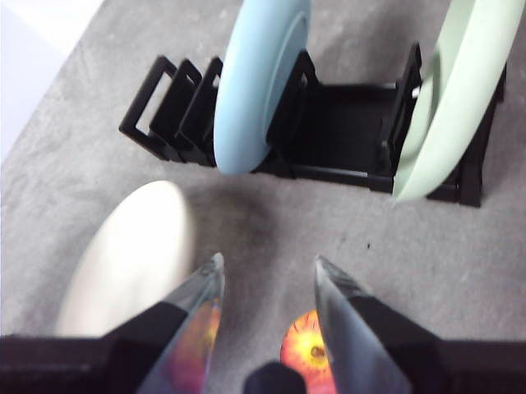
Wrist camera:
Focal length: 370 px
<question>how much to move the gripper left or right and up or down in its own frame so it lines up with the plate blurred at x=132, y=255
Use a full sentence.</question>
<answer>Aligning the claw with the plate blurred at x=132, y=255 in the end effector's frame takes 0.150 m to the left and 0.137 m down.</answer>
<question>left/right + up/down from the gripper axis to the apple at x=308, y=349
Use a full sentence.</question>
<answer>The end effector points straight at the apple at x=308, y=349 after shifting 0.028 m to the right and 0.125 m down.</answer>
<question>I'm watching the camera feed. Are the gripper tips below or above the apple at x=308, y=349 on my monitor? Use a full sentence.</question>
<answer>In the image, the gripper tips are above the apple at x=308, y=349.</answer>
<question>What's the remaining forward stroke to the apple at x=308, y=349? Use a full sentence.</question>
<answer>The approach-axis offset between the TCP and the apple at x=308, y=349 is 0.091 m.</answer>
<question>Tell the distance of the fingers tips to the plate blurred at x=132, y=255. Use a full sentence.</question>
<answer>The straight-line distance between the gripper tips and the plate blurred at x=132, y=255 is 0.316 m.</answer>
